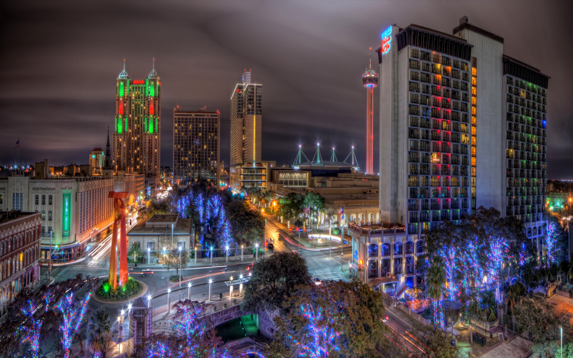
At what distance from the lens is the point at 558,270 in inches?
2178

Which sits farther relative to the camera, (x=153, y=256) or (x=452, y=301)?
(x=153, y=256)

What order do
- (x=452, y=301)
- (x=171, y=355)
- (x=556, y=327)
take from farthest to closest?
1. (x=452, y=301)
2. (x=556, y=327)
3. (x=171, y=355)

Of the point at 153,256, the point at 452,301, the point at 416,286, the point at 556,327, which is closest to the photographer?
the point at 556,327

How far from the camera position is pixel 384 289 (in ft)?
159

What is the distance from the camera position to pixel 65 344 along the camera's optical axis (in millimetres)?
26688

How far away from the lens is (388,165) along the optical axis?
185 ft

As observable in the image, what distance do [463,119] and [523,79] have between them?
24019 mm

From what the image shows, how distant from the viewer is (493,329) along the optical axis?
3656 cm

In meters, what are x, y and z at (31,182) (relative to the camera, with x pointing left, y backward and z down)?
(51.74, -61.50, 0.76)

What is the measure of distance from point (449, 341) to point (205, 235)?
61814 millimetres

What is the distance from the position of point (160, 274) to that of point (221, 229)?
67.1 feet

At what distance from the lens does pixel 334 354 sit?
2358cm

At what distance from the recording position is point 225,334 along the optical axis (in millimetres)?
39688

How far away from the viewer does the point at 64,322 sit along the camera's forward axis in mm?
27172

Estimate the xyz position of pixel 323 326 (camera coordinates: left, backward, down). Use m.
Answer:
(-3.04, -24.64, 12.01)

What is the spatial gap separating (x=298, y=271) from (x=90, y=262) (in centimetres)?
4583

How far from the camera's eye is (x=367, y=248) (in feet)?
163

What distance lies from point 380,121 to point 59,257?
6888 centimetres

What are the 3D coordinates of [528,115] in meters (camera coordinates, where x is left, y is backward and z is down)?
(-55.33, -69.50, -14.46)

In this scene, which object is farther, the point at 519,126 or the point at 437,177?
the point at 519,126

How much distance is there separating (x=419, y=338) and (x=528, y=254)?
3050 cm

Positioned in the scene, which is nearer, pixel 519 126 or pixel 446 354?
pixel 446 354
